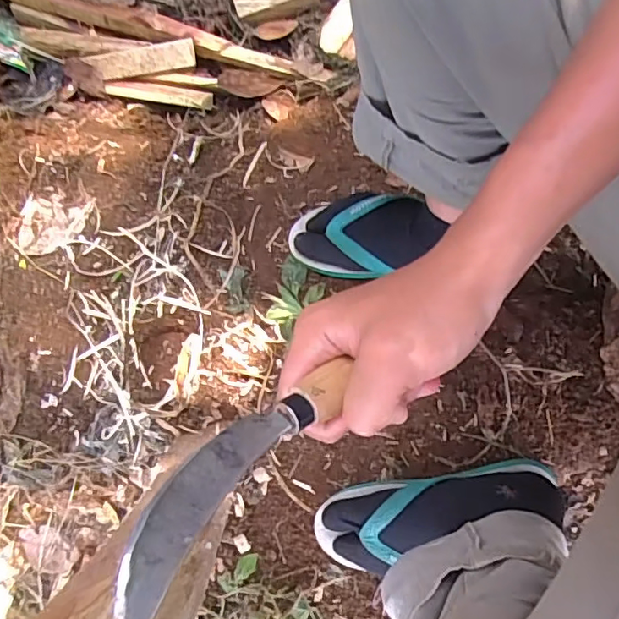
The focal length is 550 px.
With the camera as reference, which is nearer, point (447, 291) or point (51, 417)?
point (447, 291)

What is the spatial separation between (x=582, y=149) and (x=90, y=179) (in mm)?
639

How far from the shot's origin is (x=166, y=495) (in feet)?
0.686

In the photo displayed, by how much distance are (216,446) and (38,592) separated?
2.012 ft

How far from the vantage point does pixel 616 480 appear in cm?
36.7

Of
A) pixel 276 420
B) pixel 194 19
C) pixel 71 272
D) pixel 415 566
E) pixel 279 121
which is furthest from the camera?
pixel 194 19

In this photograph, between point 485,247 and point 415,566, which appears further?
point 415,566

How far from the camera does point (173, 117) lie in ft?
2.818

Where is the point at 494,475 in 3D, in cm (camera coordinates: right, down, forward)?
(20.3, 18.2, 61.0)

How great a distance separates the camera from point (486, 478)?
610mm

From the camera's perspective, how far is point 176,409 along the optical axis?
655 millimetres

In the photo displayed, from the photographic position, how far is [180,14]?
0.985 m

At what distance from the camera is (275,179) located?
2.432ft

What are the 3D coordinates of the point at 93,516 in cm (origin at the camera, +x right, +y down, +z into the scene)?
(-26.4, 25.3, 68.1)

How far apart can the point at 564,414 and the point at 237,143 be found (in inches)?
21.52

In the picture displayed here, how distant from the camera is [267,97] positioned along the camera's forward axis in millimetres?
851

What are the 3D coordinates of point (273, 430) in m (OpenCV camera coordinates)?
(-0.016, 0.053, 0.242)

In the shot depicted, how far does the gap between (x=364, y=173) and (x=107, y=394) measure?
17.05 inches

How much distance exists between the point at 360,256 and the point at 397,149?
0.150 meters

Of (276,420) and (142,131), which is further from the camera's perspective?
(142,131)

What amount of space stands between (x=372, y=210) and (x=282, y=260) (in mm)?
125

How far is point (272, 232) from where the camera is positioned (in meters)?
0.701

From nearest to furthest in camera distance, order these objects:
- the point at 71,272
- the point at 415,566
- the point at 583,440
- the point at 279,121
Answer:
1. the point at 415,566
2. the point at 583,440
3. the point at 71,272
4. the point at 279,121
